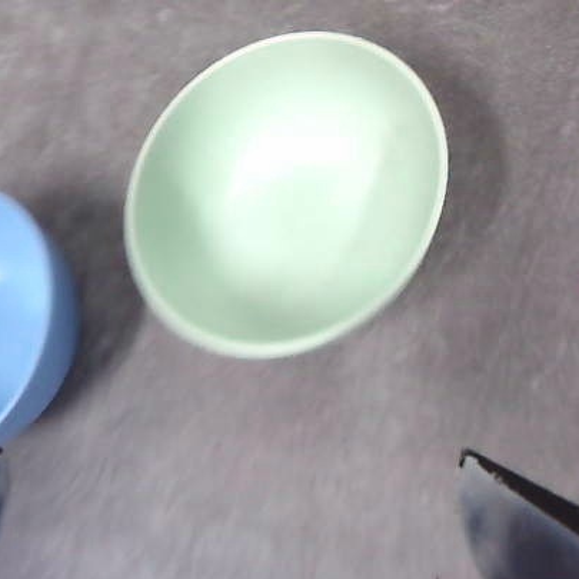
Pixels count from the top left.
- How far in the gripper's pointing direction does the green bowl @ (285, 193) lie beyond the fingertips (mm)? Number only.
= 206
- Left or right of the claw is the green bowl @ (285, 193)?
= right
